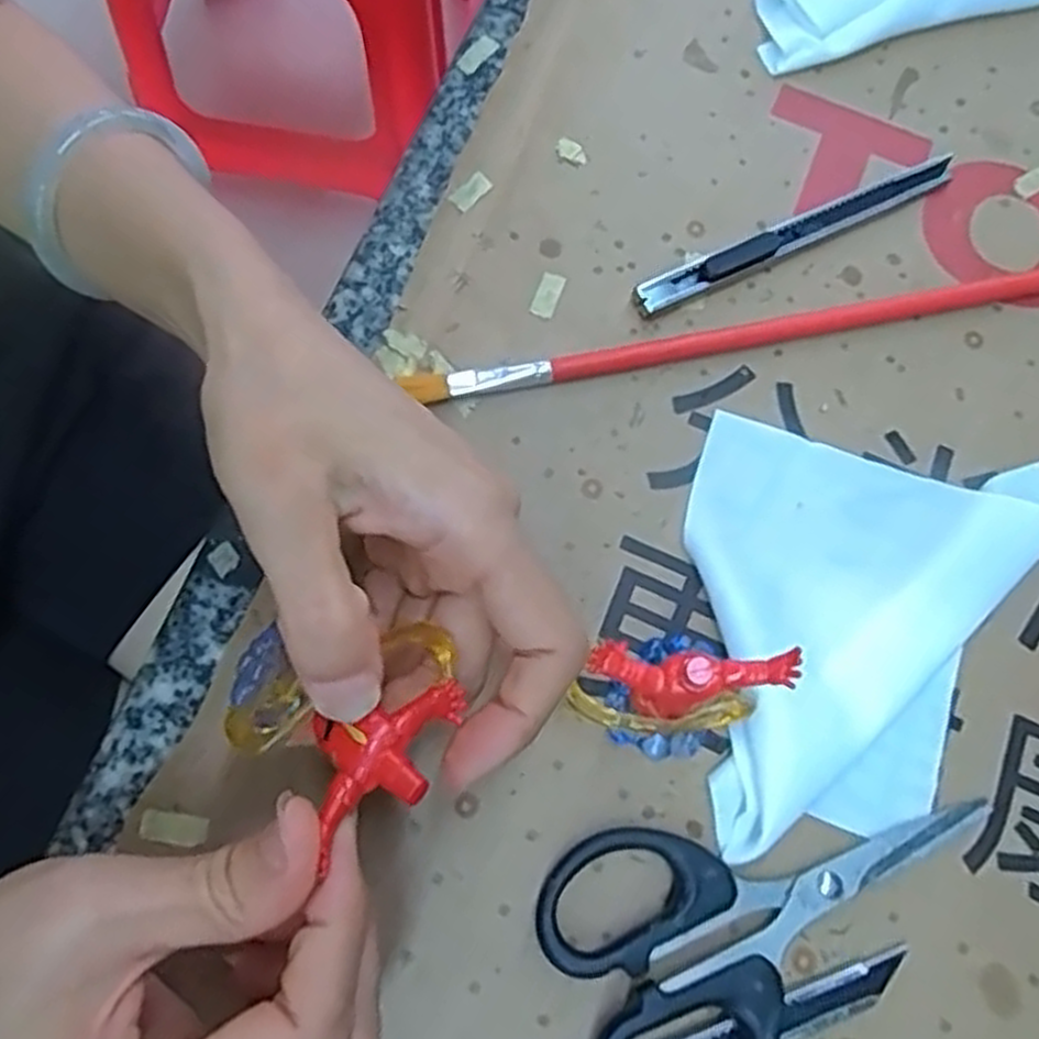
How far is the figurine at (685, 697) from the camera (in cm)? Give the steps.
Edge pixels: (585, 667), (794, 688)
Real size ≈ 5.6 cm
Size in pixels = √((794 − 585)² + (688 − 667)²) = 210 px
Focal length ≈ 880 px
Distance = focal length × real size / size in pixels = 880 × 5.6 / 210 = 23.5 cm
